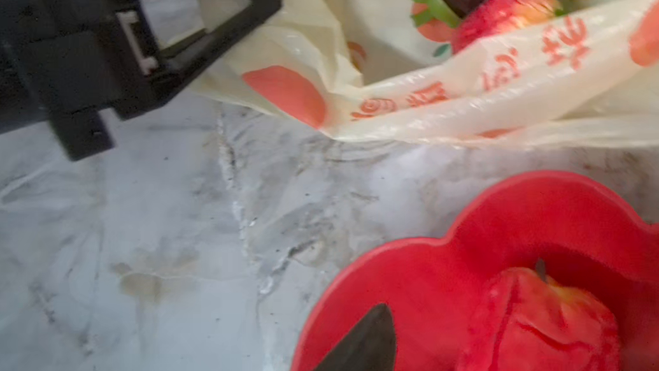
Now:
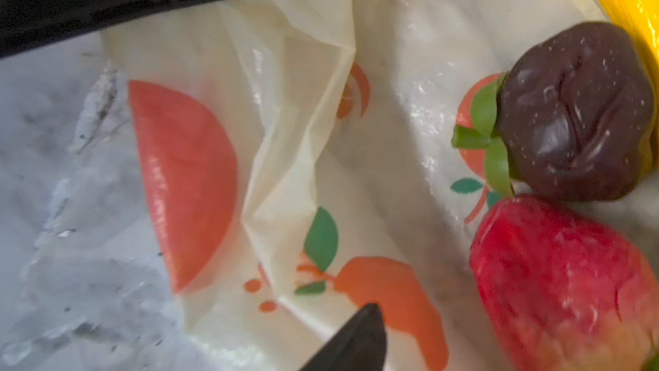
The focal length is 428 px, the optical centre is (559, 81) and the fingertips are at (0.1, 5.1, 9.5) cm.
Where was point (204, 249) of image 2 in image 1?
[319, 111]
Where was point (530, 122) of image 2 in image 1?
out of view
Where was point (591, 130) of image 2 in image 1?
out of view
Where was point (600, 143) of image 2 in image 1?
out of view
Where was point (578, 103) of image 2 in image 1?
out of view
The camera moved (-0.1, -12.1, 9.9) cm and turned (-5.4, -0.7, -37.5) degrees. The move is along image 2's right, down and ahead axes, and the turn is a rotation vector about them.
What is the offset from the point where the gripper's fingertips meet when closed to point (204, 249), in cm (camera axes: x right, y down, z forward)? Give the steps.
Same point in image 1: (319, 111)
Lens distortion: small
Corrected for the turn = (319, 111) rotated by (5.4, 0.7, 37.5) degrees = (366, -78)
Shift in y = -78 − 249 = -327 px
Pixels from centre = -78 − 81 = -159 px
Depth = (focal length × move down − pixels from centre × move ahead) ÷ shift = (428 × (-12.1) − (-159) × 9.9) ÷ (-327) = (-5178.8 − (-1574.1)) ÷ (-327) = -3604.7 ÷ (-327) = 11.0 cm
Right of the camera ≈ -9.1 cm
Down from the camera ≈ 4.0 cm
Offset = (right, down, depth) − fingertips = (-9.1, 4.0, 11.0) − (0.1, 5.1, 9.5) = (-9.2, -1.1, 1.5) cm
Between the fingers? no
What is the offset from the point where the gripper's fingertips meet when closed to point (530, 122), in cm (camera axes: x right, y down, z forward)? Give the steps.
Same point in image 1: out of view, so can't triangulate
Depth ≈ 13.4 cm
Right of the camera = (x − centre x) × depth ÷ focal length = (530 − 559) × 13.4 ÷ 428 = -0.9 cm
Down from the camera = (y − centre y) × depth ÷ focal length = (122 − 81) × 13.4 ÷ 428 = 1.3 cm
Offset = (right, down, depth) − fingertips = (-0.9, 1.3, 13.4) − (0.1, 5.1, 9.5) = (-1.0, -3.8, 3.9) cm
Between the fingers? no
